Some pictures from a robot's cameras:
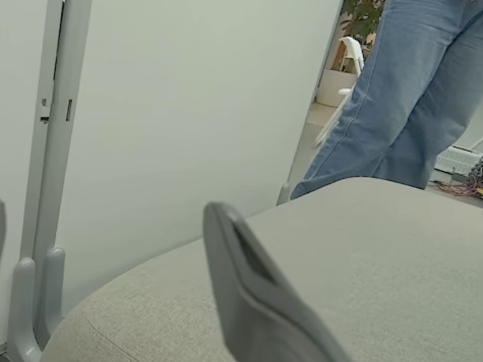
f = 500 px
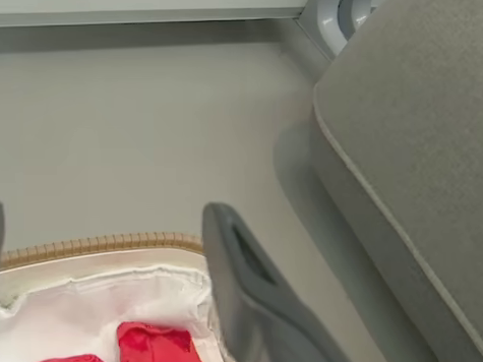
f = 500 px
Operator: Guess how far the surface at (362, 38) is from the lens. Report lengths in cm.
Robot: 55.2 cm
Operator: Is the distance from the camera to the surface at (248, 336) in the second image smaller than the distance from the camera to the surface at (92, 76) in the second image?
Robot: Yep
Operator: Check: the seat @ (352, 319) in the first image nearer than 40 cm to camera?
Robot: Nope
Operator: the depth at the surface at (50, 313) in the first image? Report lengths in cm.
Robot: 81.6 cm
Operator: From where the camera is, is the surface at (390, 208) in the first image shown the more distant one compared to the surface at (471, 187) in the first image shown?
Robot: Nope
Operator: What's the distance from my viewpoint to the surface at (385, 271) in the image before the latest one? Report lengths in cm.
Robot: 72.3 cm
